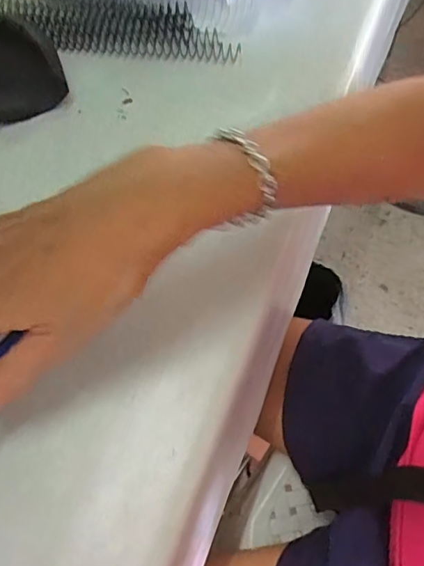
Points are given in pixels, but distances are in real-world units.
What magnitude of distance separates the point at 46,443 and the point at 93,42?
0.300 m

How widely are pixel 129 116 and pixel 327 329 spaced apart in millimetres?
269

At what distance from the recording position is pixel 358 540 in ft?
1.205

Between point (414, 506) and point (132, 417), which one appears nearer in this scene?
point (132, 417)

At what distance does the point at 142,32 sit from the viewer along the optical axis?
0.400 metres

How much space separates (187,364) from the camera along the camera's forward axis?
0.285 m

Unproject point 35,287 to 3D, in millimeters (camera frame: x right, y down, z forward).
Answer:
(-75, 2, 218)

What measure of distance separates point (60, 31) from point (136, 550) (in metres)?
0.370

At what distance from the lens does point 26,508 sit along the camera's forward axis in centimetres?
25.1

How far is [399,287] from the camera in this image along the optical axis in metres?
1.204

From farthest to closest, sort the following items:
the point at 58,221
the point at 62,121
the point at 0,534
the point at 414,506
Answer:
the point at 62,121, the point at 414,506, the point at 0,534, the point at 58,221

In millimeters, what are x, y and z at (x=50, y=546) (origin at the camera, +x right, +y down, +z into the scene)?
(-77, 126, 242)

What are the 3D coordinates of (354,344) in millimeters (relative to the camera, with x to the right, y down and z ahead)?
(133, 57, 473)

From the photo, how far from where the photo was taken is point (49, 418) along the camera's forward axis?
0.891 ft

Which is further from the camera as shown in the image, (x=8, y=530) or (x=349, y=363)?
(x=349, y=363)

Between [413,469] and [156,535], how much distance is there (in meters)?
0.185

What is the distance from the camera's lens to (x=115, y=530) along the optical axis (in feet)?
0.811

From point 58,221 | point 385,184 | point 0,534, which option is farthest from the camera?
point 385,184

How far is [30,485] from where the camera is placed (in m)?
0.256

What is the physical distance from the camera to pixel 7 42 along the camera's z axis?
35.7 cm

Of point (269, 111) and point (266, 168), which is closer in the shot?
point (266, 168)

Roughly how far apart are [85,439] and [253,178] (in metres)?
0.158

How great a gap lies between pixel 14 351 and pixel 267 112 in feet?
0.831
